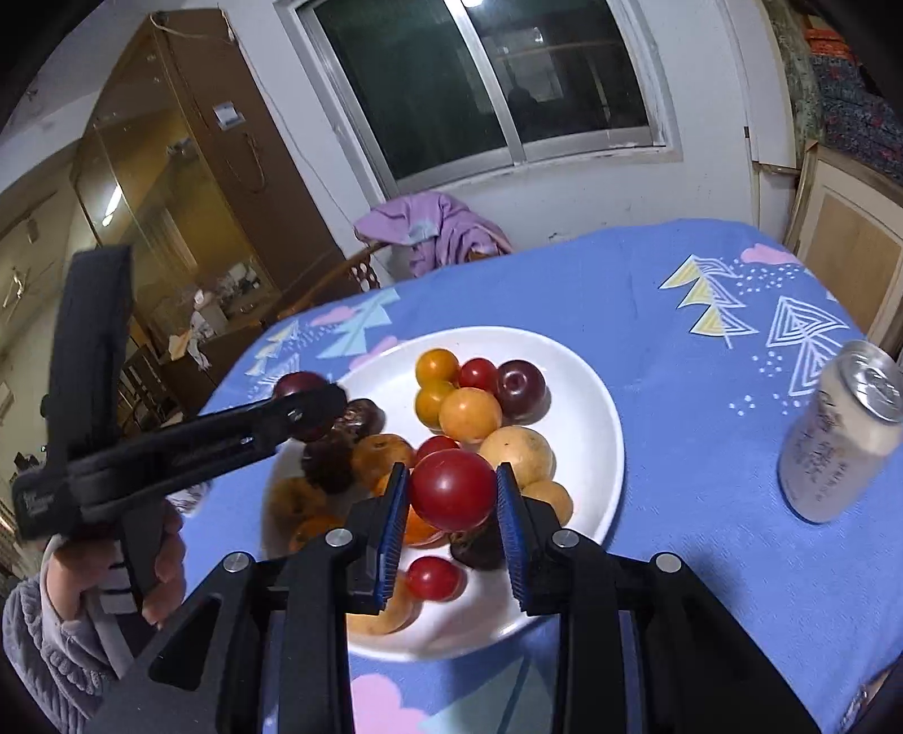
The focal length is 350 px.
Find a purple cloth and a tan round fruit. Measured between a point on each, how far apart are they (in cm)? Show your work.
Purple cloth: pixel (430, 222), depth ≈ 91.4 cm
Tan round fruit: pixel (522, 447), depth ≈ 18.9 cm
Difference in the image plane ≈ 50.8 cm
Depth difference = 91.4 - 18.9 = 72.5 cm
Total distance = √(difference in the image plane² + depth difference²) = √(50.8² + 72.5²) = 88.5 cm
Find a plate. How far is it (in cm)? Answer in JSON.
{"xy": [581, 424], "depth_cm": 20.8}
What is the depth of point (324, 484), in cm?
22.5
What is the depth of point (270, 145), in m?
0.95
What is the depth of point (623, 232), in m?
0.39
